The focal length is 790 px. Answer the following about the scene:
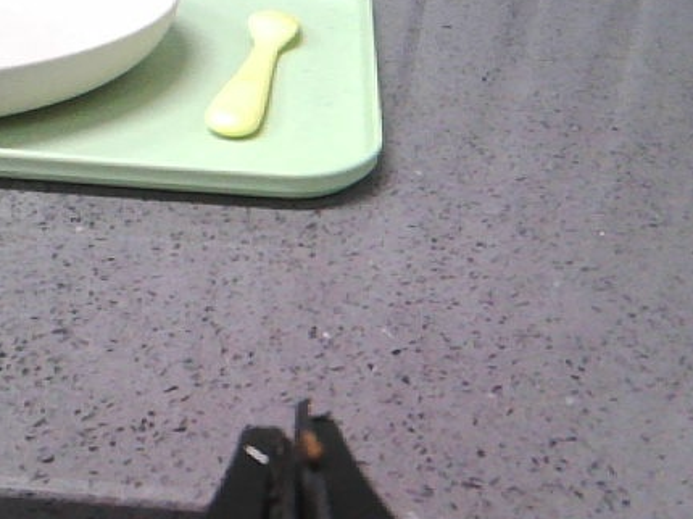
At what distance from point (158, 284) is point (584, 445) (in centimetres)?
12.4

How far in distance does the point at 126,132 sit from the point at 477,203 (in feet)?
0.46

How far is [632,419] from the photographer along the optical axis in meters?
0.20

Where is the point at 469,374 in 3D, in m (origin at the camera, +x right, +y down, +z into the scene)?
(0.032, 0.030, 0.213)

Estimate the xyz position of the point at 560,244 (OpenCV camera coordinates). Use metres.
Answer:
(0.070, -0.005, 0.272)

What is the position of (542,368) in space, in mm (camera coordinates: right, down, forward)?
(52, 29, 218)

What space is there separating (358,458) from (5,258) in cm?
12.8

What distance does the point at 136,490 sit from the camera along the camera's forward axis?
6.70 inches

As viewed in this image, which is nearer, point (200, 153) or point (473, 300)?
point (473, 300)

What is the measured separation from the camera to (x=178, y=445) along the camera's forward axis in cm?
18.2

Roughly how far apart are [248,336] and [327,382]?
0.03 m

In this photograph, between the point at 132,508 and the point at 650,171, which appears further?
the point at 650,171

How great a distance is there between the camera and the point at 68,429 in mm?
183

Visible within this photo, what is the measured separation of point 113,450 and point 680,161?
0.836ft

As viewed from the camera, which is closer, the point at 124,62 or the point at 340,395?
the point at 340,395

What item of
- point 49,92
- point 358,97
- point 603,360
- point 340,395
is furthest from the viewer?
point 358,97

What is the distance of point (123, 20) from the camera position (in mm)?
409

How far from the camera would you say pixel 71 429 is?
0.18 metres

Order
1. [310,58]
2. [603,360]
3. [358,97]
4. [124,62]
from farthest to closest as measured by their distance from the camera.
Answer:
[310,58]
[358,97]
[124,62]
[603,360]

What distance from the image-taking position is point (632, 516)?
0.589 feet

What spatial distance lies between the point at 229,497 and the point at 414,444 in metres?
0.11

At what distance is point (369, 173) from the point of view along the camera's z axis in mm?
304

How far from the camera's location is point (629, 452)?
7.69 inches
